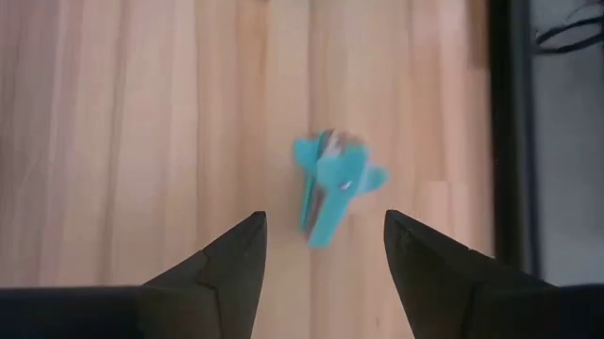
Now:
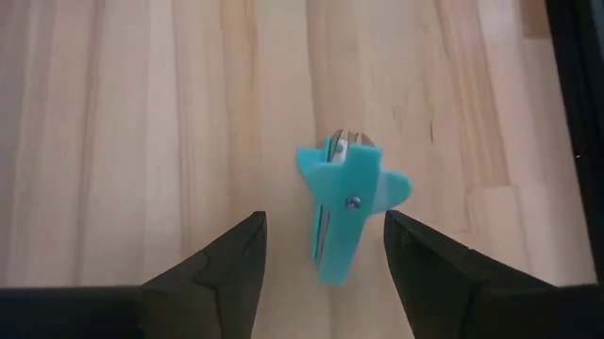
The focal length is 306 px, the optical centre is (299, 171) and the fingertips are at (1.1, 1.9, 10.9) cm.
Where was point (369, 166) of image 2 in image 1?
[358, 160]
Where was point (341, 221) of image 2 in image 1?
[332, 200]
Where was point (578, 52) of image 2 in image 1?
[503, 83]
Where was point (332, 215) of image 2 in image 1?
[326, 196]
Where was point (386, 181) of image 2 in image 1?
[368, 172]
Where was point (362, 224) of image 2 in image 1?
[347, 204]
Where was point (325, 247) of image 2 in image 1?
[316, 219]
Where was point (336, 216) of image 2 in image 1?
[329, 196]
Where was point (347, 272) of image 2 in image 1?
[331, 238]
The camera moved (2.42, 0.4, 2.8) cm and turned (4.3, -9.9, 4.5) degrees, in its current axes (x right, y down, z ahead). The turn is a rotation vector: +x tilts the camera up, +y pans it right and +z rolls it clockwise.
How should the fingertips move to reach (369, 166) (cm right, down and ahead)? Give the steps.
In image 1: (358, 160)
Lens distortion: small
With the camera's turn undone = (358, 160) rotated by (-4.3, 9.9, -4.5) degrees = (415, 176)
Parallax in x = 415 − 369 = 46 px
Pixels from centre = 415 − 299 = 116 px
Depth = (focal length × move right − pixels from centre × move ahead) / parallax = (306 × 2.42 − 116 × 2.8) / 46 = (740.52 − 324.8) / 46 = 415.72 / 46 = 9.0 cm
Right of the camera = (x − centre x) × depth / focal length = (369 − 299) × 9.0 / 306 = 2.1 cm
Down from the camera = (y − centre y) × depth / focal length = (166 − 171) × 9.0 / 306 = -0.1 cm
From the fingertips = (right, down, depth) − fingertips = (2.1, -0.1, 9.0) − (1.1, 1.9, 10.9) = (1.0, -2.0, -1.9) cm
Between the fingers? no
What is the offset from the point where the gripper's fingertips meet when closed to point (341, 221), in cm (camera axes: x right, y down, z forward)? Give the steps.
In image 1: (332, 200)
Lens distortion: small
With the camera's turn undone = (332, 200) rotated by (-4.3, 9.9, -4.5) degrees = (391, 220)
Parallax in x = 391 − 341 = 50 px
Pixels from centre = 391 − 299 = 92 px
Depth = (focal length × move right − pixels from centre × move ahead) / parallax = (306 × 2.42 − 92 × 2.8) / 50 = (740.52 − 257.6) / 50 = 482.92 / 50 = 9.7 cm
Right of the camera = (x − centre x) × depth / focal length = (341 − 299) × 9.7 / 306 = 1.3 cm
Down from the camera = (y − centre y) × depth / focal length = (221 − 171) × 9.7 / 306 = 1.6 cm
From the fingertips = (right, down, depth) − fingertips = (1.3, 1.6, 9.7) − (1.1, 1.9, 10.9) = (0.2, -0.3, -1.2) cm
Between the fingers? yes
